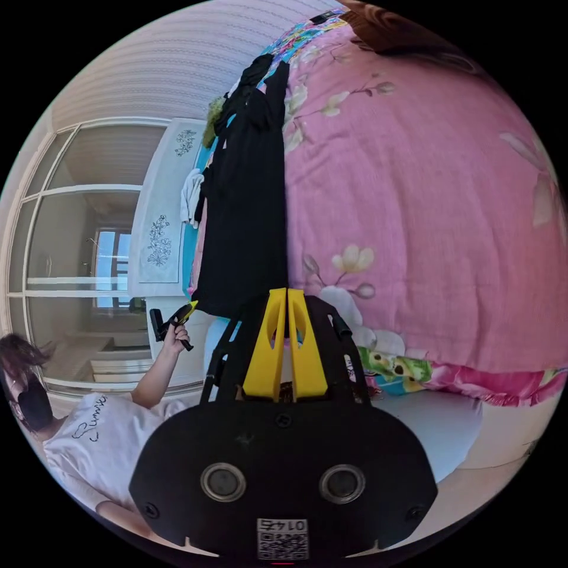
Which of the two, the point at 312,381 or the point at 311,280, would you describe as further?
the point at 311,280

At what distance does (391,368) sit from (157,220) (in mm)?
1480

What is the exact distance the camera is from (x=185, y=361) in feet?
4.071

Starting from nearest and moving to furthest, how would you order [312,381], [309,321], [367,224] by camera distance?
[312,381] → [309,321] → [367,224]

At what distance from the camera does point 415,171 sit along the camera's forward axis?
85mm

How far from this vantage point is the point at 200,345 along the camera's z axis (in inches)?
51.88

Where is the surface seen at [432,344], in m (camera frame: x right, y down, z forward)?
(0.112, 0.041, 0.094)

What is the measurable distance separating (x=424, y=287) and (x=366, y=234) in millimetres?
63

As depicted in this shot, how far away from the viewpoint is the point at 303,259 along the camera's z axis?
7.20 inches

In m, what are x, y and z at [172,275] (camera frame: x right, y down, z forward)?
(-0.822, -0.114, 1.057)

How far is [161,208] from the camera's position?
97.7 cm

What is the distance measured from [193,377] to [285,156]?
5.505ft

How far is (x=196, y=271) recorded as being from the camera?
0.698 meters

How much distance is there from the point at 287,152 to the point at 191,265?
85.3cm

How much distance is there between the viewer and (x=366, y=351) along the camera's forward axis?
0.482 ft

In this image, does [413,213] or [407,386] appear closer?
[413,213]

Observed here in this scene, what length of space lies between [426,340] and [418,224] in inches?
3.40

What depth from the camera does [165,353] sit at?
0.425 meters

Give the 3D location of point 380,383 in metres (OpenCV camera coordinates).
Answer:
(0.120, 0.117, 0.174)

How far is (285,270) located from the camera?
0.669 feet

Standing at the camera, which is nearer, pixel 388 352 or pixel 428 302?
pixel 428 302

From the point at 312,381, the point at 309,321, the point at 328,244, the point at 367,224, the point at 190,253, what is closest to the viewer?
the point at 312,381

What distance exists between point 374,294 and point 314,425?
4.39 inches
